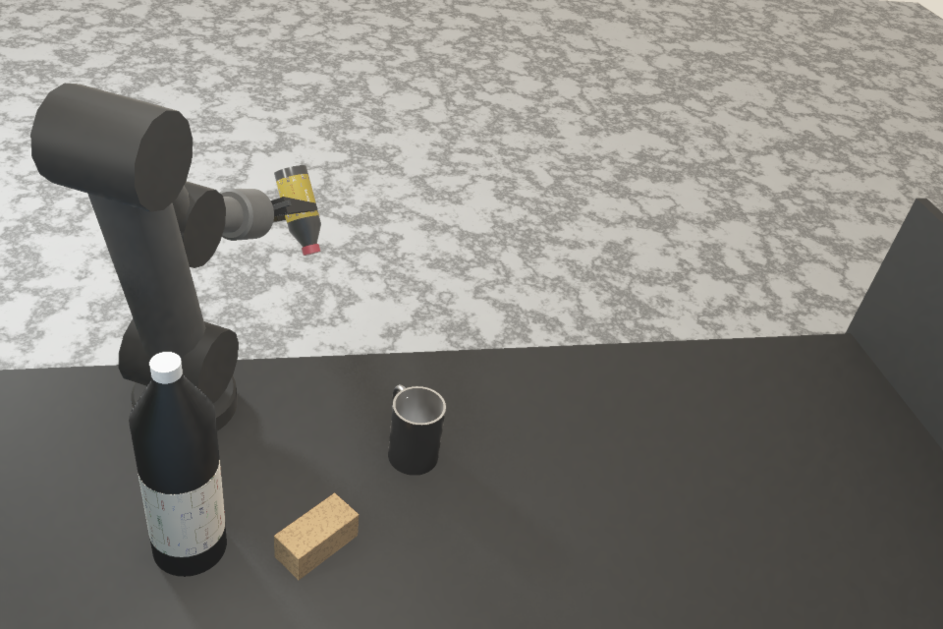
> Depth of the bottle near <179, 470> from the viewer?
0.93 metres
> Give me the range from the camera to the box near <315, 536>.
1.06 metres
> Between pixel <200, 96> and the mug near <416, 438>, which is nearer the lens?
the mug near <416, 438>
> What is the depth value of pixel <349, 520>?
1.08 metres
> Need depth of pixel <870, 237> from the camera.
3.54 metres
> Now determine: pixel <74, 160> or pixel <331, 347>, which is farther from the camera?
pixel <331, 347>
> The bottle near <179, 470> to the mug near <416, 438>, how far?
0.33 metres
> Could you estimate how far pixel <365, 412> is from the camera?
1.29 metres
